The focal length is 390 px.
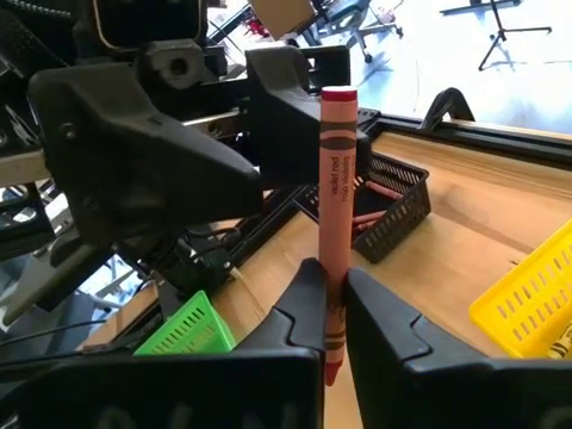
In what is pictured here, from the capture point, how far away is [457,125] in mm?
466

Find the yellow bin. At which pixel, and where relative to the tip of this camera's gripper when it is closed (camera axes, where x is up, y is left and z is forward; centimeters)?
[561,298], offset (-3.9, -17.4, 14.6)

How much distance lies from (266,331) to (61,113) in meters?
0.100

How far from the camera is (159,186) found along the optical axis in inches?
4.65

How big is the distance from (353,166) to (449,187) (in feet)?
1.213

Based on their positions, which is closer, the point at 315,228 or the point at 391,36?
the point at 315,228

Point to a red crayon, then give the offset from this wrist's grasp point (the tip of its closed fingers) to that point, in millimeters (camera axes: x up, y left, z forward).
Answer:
[337,179], offset (27, 4, -18)

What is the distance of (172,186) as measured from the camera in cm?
11.3

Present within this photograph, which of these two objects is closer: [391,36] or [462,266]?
[462,266]

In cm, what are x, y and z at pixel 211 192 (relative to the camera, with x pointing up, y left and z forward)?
(0.6, 2.0, 10.4)

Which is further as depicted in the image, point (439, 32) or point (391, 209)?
point (439, 32)

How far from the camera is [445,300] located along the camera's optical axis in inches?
12.96

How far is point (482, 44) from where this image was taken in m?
2.362

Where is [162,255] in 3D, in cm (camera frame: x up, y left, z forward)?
(-5.5, 16.5, 52.9)

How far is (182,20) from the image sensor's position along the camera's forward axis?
17.1 cm

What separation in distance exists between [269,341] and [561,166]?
39.5 centimetres

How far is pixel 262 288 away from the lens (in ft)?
1.641

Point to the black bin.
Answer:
[389,203]

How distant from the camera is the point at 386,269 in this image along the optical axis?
1.299 feet

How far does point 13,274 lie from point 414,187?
2527 millimetres
